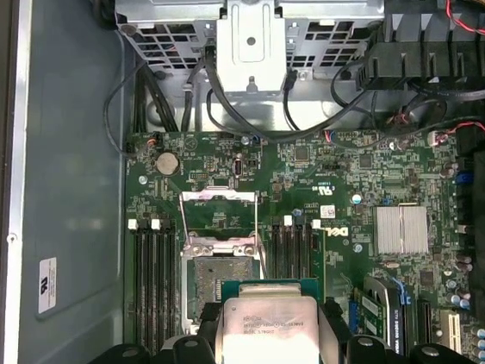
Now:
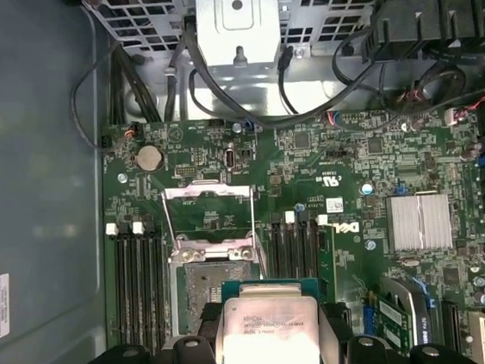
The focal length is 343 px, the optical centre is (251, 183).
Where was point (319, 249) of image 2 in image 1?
[312, 250]
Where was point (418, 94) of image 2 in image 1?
[405, 117]
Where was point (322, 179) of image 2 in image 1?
[318, 189]
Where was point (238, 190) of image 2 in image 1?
[244, 195]
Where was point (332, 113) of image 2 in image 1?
[328, 132]
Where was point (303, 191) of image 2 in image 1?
[301, 198]
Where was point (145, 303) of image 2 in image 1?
[158, 290]
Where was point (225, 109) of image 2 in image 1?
[235, 124]
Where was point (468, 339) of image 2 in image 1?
[438, 333]
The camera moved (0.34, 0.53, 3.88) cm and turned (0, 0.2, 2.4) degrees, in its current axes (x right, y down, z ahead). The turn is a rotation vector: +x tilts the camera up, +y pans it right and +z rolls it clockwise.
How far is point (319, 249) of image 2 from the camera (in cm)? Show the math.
Match in image 1: (312, 250)
Lens distortion: small
Without the rotation = (312, 250) rotated by (0, -0.2, -2.4) degrees = (314, 247)
Shift in x = 314 − 319 = -5 px, too small to triangulate
Estimated depth ≈ 25.8 cm
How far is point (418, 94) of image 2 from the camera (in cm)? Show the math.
Match in image 1: (405, 117)
Lens distortion: small
Without the rotation = (405, 117) rotated by (0, -0.2, -2.4) degrees = (401, 111)
Shift in x = 401 − 418 = -17 px
Pixels from centre = 401 − 251 = 150 px
Depth = (focal length × move right − pixels from centre × move ahead) / shift = (343 × 0.34 − 150 × 3.88) / (-17) = (116.62 − 582) / (-17) = -465.38 / (-17) = 27.4 cm
